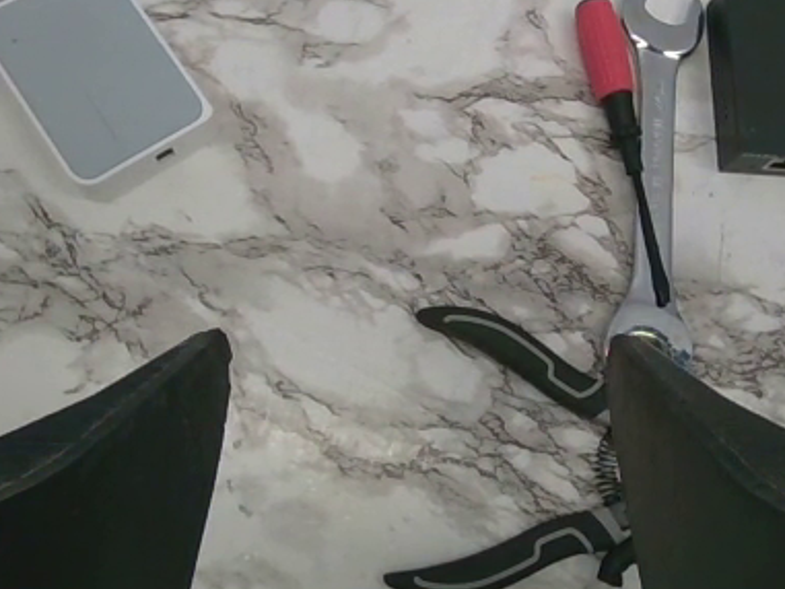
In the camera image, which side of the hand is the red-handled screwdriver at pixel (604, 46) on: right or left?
right
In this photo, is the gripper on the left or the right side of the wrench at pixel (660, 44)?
left
